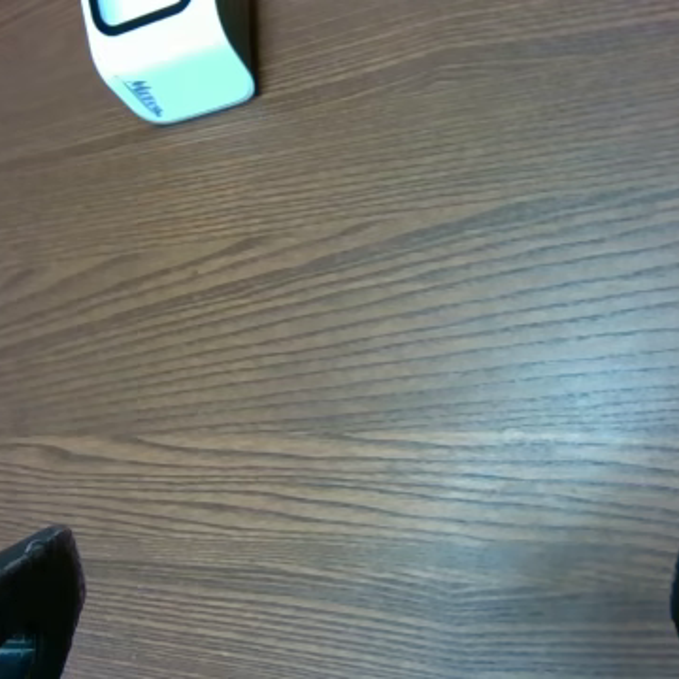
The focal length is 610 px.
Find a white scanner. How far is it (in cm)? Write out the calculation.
Pixel: (172, 46)
Endpoints: (95, 62), (251, 62)
Size in pixels = 251 − 95 = 156 px
Real size ≈ 9.4 cm
Depth = focal length × real size / size in pixels = 610 × 9.4 / 156 = 36.8 cm
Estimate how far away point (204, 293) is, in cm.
37.9
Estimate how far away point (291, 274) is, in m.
0.361
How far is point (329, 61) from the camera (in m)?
0.383
